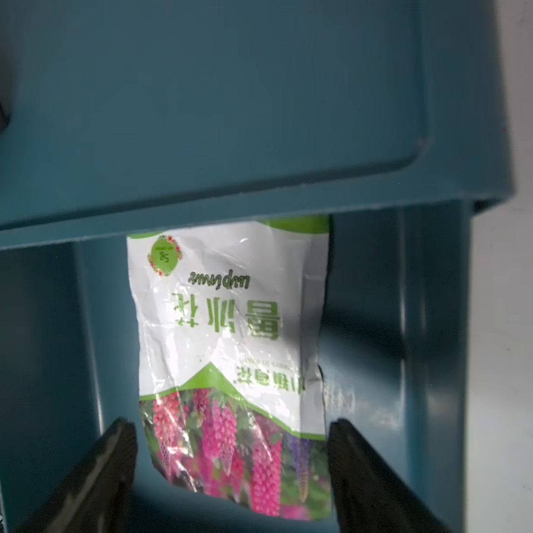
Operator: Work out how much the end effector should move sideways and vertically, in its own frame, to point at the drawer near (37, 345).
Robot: 4.0 in left; 0.8 in down
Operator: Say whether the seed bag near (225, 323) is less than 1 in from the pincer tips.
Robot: no
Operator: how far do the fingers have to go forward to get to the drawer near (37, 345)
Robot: approx. 2.5 in
